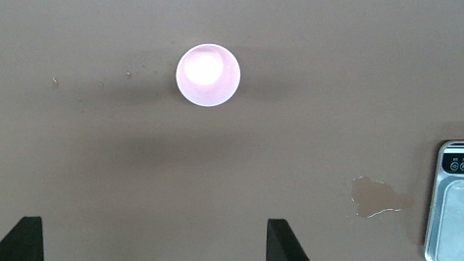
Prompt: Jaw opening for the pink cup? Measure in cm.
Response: Around 8.6 centimeters.

